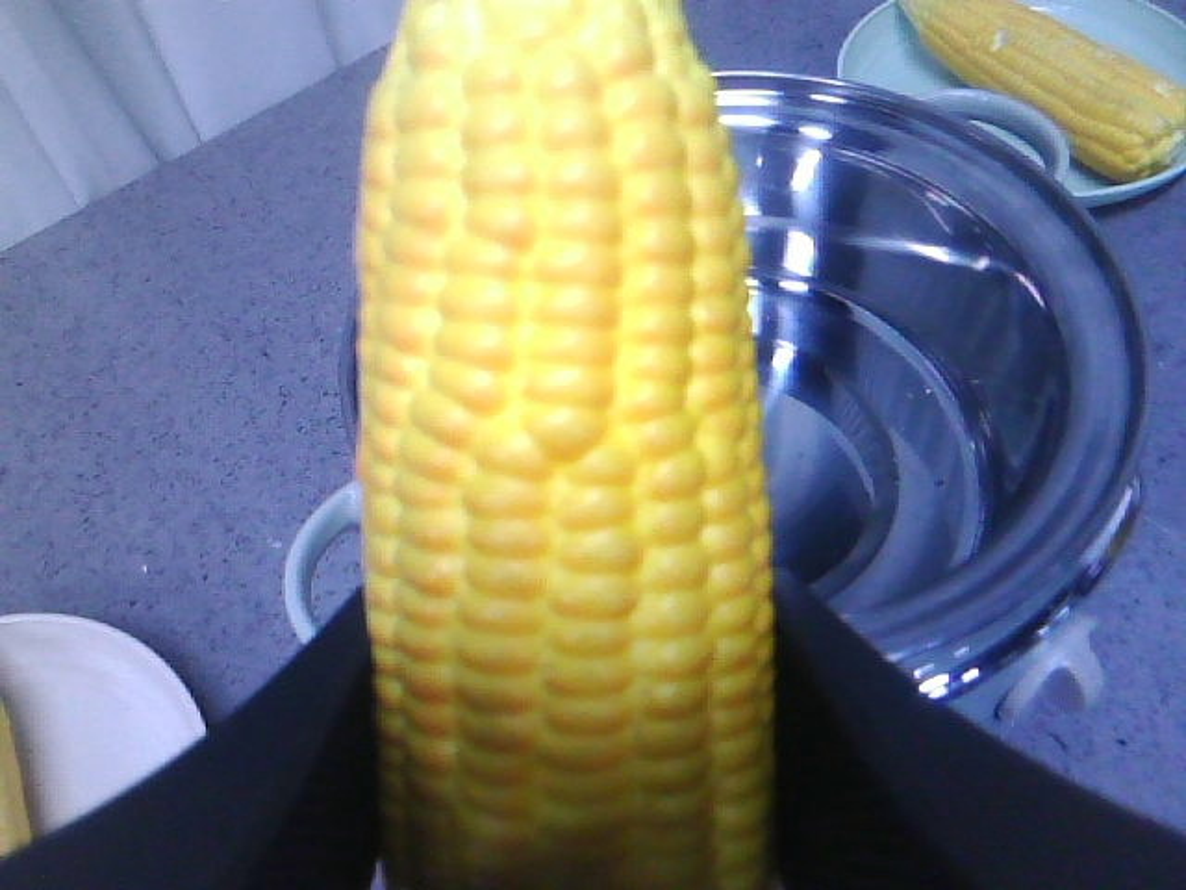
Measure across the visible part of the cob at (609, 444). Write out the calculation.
True size: about 4.3 cm
Opposite edges: (360, 446), (758, 443)
Size in pixels = sqrt((758 - 360)^2 + (446 - 443)^2) = 398 px
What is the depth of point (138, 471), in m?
0.442
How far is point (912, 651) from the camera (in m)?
0.217
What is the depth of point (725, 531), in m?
0.092
